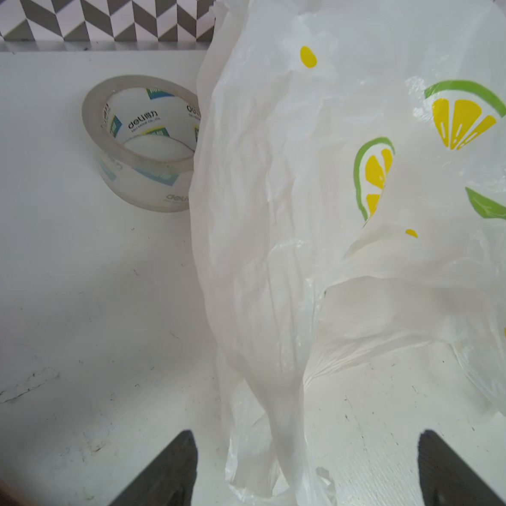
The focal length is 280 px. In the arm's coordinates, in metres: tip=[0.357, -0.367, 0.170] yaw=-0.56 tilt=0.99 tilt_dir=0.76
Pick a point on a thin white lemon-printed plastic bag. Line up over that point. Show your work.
Thin white lemon-printed plastic bag: pixel (352, 95)
Where the gripper would land: (228, 439)
Gap right in the picture ≈ 0.030 m
Gap up in the picture ≈ 0.163 m
Picture right, in the arm's axes = (cos(yaw), sin(yaw)) = (cos(-0.56), sin(-0.56)) = (0.847, -0.531)
Picture up, in the arm's axes = (-sin(yaw), cos(yaw)) = (0.531, 0.847)
Move = gap right × picture right + gap up × picture up = 0.030 × (0.847, -0.531) + 0.163 × (0.531, 0.847) = (0.112, 0.122) m
Target = tip + move = (0.357, -0.367) + (0.112, 0.122) = (0.469, -0.245) m
Distance to move = √(0.112² + 0.122²) = 0.166 m
Lined up to begin with (within 0.02 m)? 0.166 ≥ 0.02, so no
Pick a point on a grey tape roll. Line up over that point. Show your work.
Grey tape roll: pixel (140, 113)
Where the gripper would land: (228, 439)
Gap right in the picture ≈ -0.108 m
Gap up in the picture ≈ 0.247 m
Picture right, in the arm's axes = (cos(yaw), sin(yaw)) = (cos(-0.56), sin(-0.56)) = (0.847, -0.531)
Picture up, in the arm's axes = (-sin(yaw), cos(yaw)) = (0.531, 0.847)
Move = gap right × picture right + gap up × picture up = -0.108 × (0.847, -0.531) + 0.247 × (0.531, 0.847) = (0.040, 0.267) m
Target = tip + move = (0.357, -0.367) + (0.040, 0.267) = (0.397, -0.100) m
Distance to move = √(0.040² + 0.267²) = 0.270 m
Lined up to begin with (within 0.02 m)? 0.270 ≥ 0.02, so no
